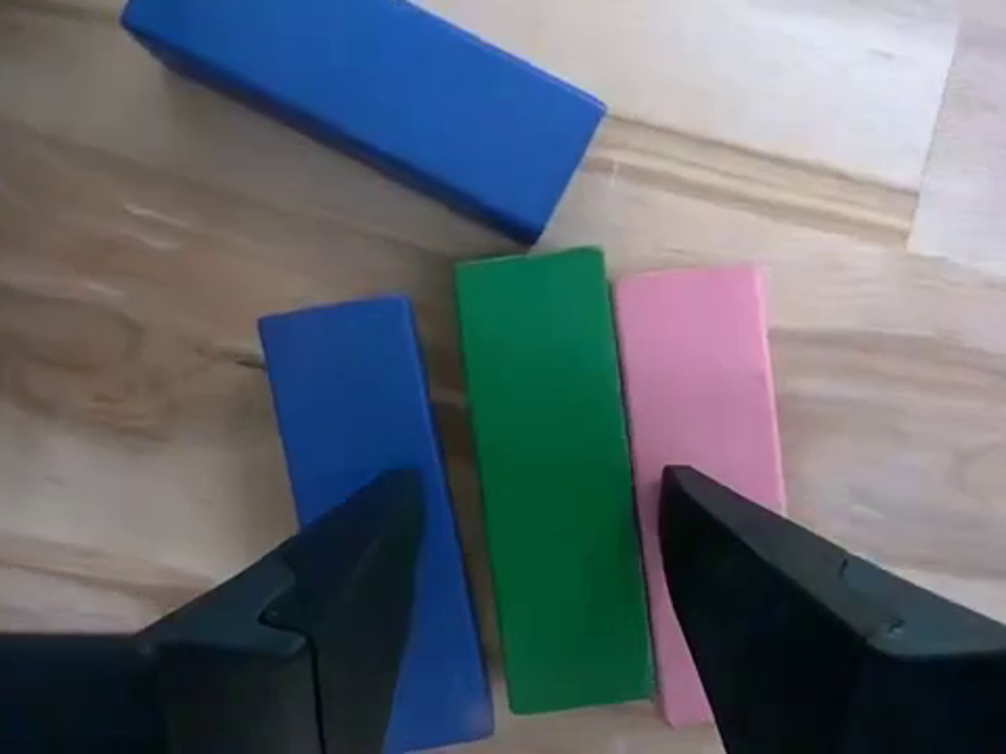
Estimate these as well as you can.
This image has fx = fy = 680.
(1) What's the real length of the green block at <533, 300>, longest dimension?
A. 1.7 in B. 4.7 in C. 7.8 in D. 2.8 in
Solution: D
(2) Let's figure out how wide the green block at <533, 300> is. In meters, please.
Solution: 0.023 m
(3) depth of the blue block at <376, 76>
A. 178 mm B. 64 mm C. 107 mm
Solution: C
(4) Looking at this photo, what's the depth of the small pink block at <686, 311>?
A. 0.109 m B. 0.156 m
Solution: A
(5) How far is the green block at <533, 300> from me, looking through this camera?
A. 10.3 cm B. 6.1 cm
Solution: A
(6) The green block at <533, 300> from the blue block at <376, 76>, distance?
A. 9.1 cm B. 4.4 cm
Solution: B
